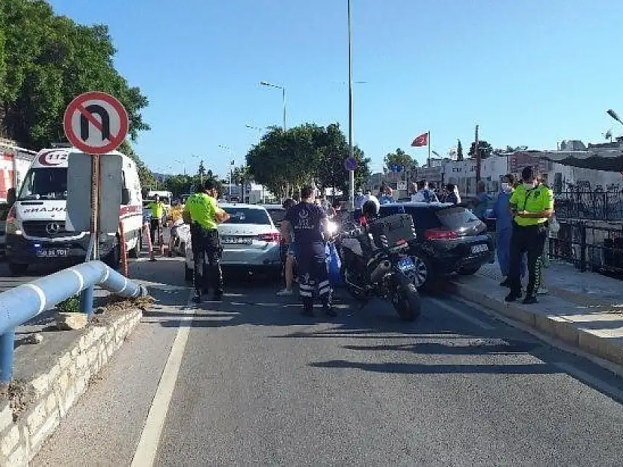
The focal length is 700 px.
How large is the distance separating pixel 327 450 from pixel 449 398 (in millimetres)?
1526

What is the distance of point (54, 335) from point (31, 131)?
117ft

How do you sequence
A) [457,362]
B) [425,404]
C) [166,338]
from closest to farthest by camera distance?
[425,404], [457,362], [166,338]

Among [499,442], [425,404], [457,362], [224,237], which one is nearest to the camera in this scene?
[499,442]

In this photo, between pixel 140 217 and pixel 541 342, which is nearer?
pixel 541 342

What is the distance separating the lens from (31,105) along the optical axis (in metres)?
38.1

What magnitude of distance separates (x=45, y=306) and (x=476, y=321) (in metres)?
5.97

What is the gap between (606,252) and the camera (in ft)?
52.1

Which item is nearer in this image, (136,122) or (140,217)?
(140,217)

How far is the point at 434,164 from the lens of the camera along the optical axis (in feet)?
239

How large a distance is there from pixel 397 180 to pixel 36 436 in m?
67.3

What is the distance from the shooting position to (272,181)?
63.1 metres

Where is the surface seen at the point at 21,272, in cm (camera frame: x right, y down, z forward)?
(-595, 80, 1440)

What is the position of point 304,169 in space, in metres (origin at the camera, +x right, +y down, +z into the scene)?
(-0.59, -5.06, 55.40)

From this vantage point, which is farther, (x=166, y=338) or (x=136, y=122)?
(x=136, y=122)

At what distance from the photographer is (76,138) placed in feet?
24.5

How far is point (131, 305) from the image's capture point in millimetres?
8927

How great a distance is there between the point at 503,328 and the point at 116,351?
4658 mm

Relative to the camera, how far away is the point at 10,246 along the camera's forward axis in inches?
536

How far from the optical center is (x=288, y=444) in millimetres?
4624

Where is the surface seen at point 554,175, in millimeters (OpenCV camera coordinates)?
(15122, -3583, 43966)

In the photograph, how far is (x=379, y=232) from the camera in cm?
970

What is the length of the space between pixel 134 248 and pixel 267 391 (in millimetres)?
13004
